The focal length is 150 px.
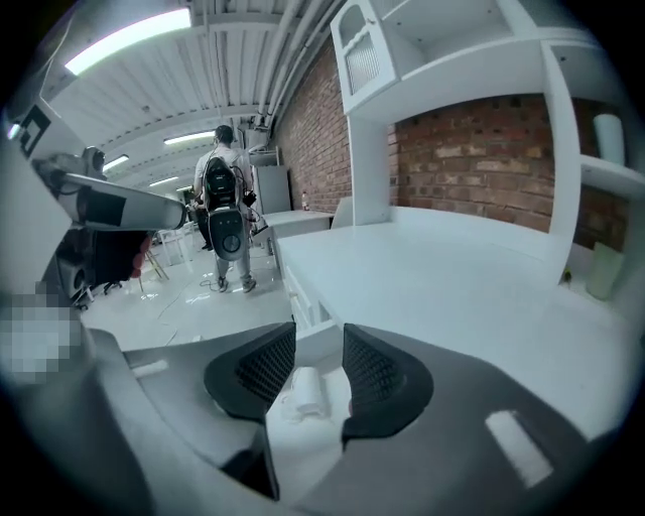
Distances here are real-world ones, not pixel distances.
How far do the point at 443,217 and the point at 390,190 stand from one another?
0.376 m

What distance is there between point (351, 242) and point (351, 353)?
37.0 centimetres

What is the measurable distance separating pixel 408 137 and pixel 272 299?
1.676 m

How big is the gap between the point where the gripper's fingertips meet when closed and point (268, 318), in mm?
1342

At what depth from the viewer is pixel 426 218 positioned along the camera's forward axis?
0.574 meters

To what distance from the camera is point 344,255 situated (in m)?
0.348

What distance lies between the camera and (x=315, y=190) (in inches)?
66.06

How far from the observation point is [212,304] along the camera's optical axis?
55.36 inches

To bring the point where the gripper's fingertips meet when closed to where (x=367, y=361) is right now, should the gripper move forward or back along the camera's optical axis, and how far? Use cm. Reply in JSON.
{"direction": "back", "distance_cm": 2.9}

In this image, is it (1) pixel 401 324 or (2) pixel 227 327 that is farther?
(2) pixel 227 327

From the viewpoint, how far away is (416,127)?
0.540 metres

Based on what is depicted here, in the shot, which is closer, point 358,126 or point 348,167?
point 358,126

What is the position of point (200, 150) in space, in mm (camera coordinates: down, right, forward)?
(-2829, -3389, 3182)

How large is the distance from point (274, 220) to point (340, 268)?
1.134 meters

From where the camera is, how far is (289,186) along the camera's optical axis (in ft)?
8.327

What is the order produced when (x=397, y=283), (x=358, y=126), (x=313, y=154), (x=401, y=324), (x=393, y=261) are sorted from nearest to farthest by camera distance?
(x=401, y=324) → (x=397, y=283) → (x=393, y=261) → (x=358, y=126) → (x=313, y=154)

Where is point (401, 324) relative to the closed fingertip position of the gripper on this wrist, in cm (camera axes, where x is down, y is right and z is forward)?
(2.5, 9.3, 3.7)

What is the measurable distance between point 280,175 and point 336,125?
5.011ft

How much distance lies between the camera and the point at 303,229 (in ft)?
3.958

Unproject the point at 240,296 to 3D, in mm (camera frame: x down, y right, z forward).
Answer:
(506, -888, 1551)

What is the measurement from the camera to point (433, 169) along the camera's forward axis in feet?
1.797

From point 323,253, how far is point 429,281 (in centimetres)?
23.4

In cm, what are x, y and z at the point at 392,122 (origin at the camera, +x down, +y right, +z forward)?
(-62.4, 34.8, 57.3)

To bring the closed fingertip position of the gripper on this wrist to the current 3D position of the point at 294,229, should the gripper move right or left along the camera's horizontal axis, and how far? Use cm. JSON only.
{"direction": "left", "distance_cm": 19.3}

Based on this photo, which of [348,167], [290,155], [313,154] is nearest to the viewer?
[348,167]

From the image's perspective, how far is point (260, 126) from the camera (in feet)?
8.637

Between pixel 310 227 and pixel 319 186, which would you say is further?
pixel 319 186
